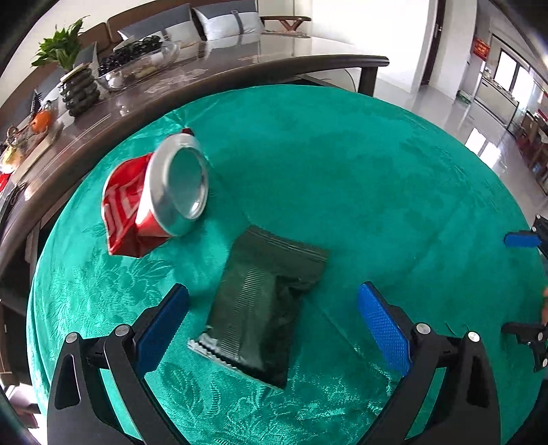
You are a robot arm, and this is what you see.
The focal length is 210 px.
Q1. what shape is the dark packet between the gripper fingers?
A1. It's roughly rectangular, with a crimped end.

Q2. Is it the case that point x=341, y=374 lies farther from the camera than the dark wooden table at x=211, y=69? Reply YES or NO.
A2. NO

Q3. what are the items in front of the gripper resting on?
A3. a green cloth-like surface

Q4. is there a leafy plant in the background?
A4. Yes, there's a leafy green plant at the upper left.

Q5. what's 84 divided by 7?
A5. 84 divided by 7 is 12.

